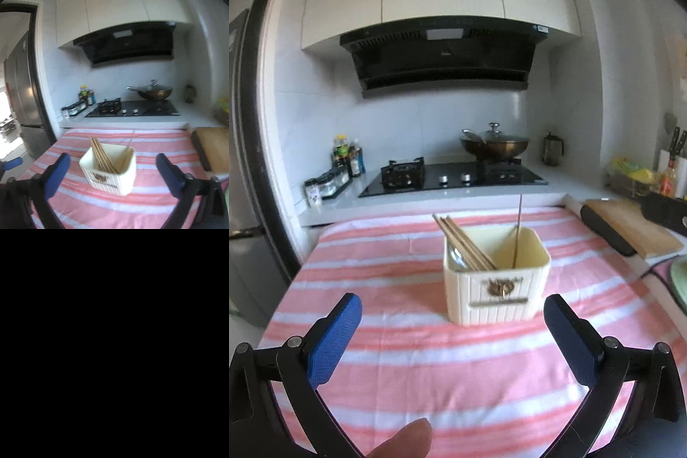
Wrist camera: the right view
<question>Estimate how far the cream utensil box at pixel <498, 278> lies from the pink striped cloth at pixel <390, 352> in the physical scene. Use millimetres. Roughly is fine. Number only.</question>
<answer>213</answer>
<question>If you measured from the camera, how much farther would the spot at <468, 168> be than the cream utensil box at pixel <498, 278>, in millimetres? Roughly is fine. Number only.</question>
<answer>755</answer>
<question>Okay, how far behind the wooden cutting board at pixel <633, 227> does the spot at <550, 157> sit, in millimetres? Roughly is fine. Number only.</question>
<answer>670</answer>
